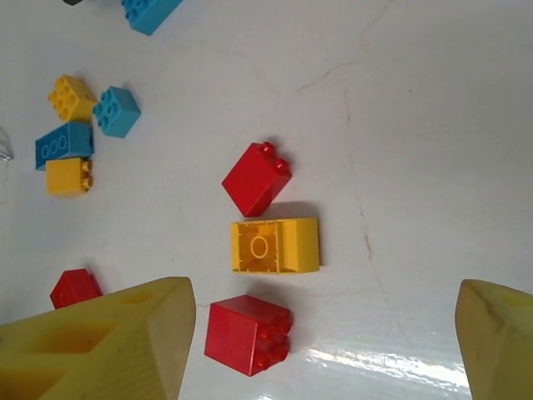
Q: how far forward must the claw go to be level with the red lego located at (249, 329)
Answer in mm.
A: approx. 94 millimetres
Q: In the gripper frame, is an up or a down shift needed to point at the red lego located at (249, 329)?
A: down
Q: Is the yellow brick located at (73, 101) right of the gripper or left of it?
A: left
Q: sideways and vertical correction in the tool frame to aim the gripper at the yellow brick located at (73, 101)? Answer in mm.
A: left 236 millimetres, then down 59 millimetres
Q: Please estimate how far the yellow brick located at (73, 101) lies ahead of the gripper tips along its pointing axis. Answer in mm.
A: approx. 294 millimetres
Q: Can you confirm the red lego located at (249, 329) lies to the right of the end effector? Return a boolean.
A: false
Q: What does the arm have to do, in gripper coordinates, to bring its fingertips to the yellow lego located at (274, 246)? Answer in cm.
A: left 3.0 centimetres, then down 9.0 centimetres, then forward 12.6 centimetres
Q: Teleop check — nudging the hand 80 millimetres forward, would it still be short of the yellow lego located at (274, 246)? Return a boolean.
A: true
